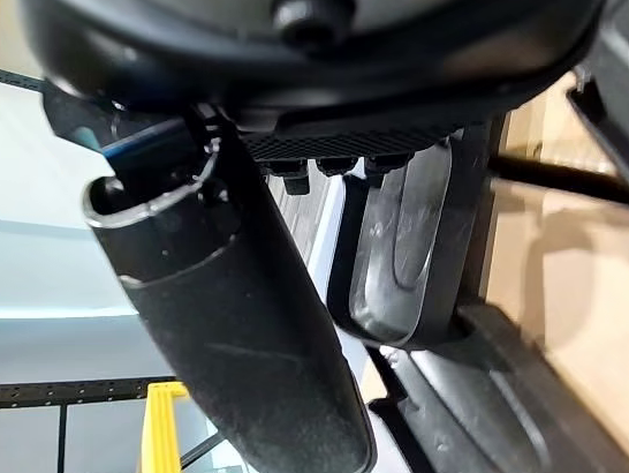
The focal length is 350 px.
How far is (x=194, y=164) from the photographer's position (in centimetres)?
5.5

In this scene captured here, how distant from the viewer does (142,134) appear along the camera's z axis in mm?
53

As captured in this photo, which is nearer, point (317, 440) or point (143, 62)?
point (143, 62)

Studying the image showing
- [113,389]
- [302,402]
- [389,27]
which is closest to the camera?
[389,27]

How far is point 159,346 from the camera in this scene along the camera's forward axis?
0.062 metres

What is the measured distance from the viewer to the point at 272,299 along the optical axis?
0.204 feet

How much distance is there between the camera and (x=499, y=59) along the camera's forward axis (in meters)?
0.052

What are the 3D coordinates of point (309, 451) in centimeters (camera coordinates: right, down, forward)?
(-0.1, 4.7, 7.5)

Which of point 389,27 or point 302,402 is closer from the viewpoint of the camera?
point 389,27

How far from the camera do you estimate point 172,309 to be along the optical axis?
0.191ft

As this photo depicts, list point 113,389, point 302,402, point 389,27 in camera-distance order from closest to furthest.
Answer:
point 389,27, point 302,402, point 113,389

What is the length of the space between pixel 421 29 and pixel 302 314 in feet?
0.162

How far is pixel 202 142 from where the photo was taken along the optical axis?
5.6cm

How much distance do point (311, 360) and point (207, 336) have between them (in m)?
0.021

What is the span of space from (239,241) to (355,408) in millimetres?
50

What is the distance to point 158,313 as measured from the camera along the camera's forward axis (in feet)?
0.192

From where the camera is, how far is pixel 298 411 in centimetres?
7.1

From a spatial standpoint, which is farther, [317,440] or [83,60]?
[317,440]

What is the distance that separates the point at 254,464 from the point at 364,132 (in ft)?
0.246

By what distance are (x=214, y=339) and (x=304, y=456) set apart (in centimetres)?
3.6

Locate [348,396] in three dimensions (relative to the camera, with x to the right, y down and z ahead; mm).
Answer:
(7, 36, 78)

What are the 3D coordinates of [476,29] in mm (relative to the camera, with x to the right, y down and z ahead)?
(21, -27, 48)
